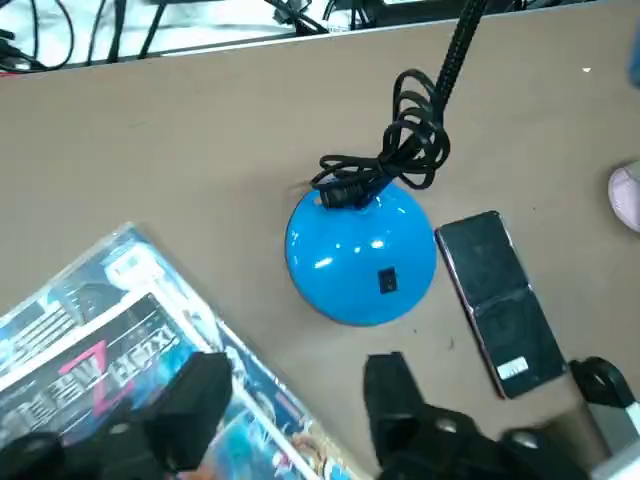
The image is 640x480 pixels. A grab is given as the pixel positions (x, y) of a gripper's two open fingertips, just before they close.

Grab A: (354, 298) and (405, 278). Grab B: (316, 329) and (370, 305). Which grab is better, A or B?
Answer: A

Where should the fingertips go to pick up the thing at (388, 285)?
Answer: [[354, 293], [404, 279]]

